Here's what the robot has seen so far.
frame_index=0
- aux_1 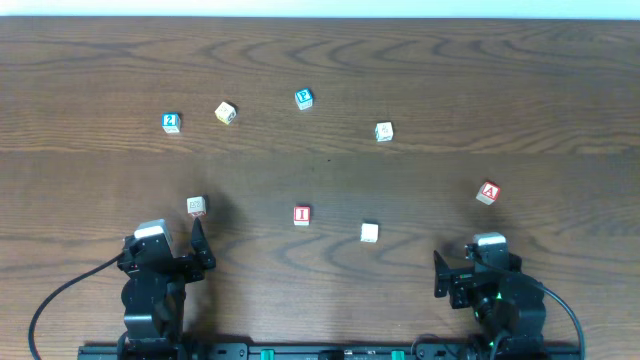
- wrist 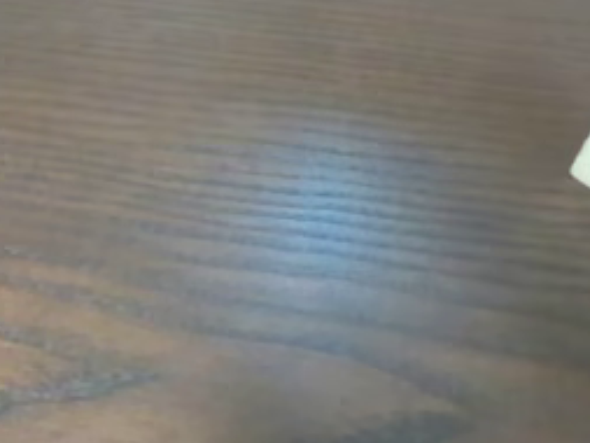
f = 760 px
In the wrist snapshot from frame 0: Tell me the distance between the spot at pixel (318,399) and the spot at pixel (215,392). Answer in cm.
2.6 cm
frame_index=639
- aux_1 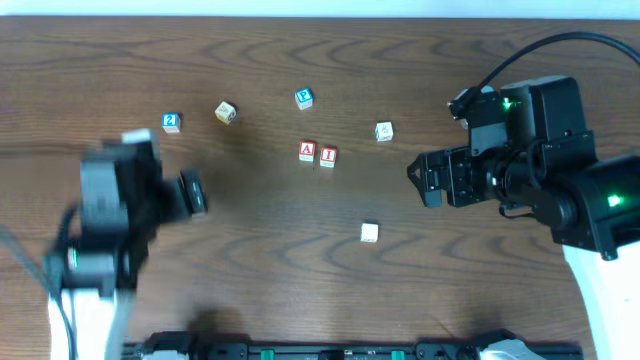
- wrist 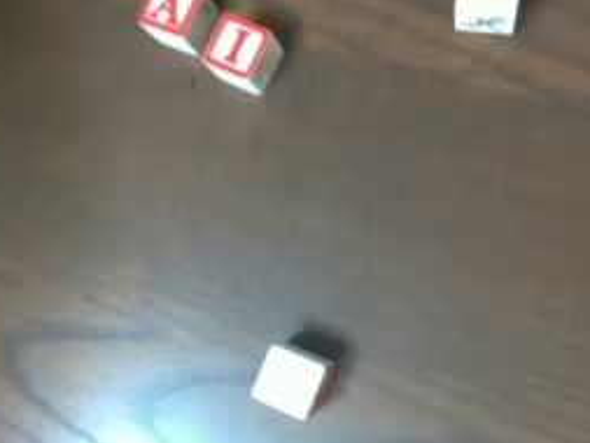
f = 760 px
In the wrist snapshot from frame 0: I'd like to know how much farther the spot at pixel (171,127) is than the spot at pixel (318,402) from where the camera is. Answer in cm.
4.3 cm
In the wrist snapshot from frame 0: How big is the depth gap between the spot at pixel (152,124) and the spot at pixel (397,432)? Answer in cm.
4.7 cm
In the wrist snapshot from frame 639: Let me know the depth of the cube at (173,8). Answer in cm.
42.1 cm
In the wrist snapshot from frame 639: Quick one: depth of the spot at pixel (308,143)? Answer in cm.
42.6 cm
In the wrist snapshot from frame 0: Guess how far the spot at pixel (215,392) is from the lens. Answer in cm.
18.9 cm
